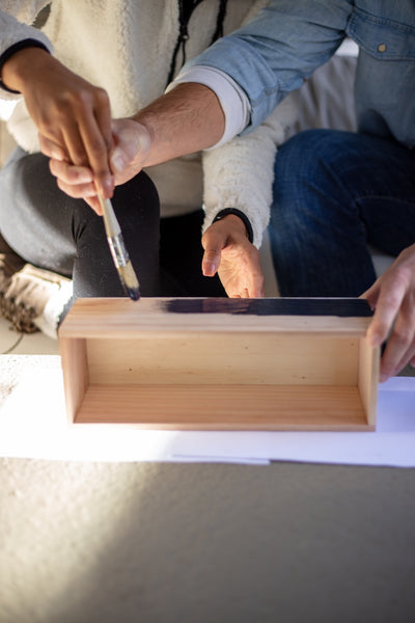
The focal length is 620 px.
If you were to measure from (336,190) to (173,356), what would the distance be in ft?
2.27

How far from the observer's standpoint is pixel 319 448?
0.73 metres

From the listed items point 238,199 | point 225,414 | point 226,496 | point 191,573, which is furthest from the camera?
point 238,199

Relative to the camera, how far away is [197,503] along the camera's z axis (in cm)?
65

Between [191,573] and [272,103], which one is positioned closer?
[191,573]

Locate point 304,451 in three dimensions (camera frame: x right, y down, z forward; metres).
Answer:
(0.11, 0.16, 0.73)

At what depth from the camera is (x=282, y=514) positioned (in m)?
0.63

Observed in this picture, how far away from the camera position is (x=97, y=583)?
552mm

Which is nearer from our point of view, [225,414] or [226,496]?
[226,496]

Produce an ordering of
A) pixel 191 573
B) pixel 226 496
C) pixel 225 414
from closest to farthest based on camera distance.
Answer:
pixel 191 573, pixel 226 496, pixel 225 414

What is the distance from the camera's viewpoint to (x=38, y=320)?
1.34 metres

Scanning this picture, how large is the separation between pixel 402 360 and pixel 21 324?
34.5 inches

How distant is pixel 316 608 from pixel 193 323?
0.33m

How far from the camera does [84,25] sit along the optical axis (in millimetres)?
1160

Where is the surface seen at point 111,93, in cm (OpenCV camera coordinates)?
(-19, -42, 121)

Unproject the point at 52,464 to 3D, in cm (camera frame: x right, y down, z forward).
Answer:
(-18, 18, 71)

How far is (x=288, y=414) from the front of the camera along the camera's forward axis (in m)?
0.78

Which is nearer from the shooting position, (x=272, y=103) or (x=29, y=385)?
(x=29, y=385)

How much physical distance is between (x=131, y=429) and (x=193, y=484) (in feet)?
0.42

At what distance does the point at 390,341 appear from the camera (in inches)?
29.9

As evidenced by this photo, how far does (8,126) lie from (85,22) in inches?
10.4

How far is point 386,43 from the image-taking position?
48.6 inches

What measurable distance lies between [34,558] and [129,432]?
0.69 feet
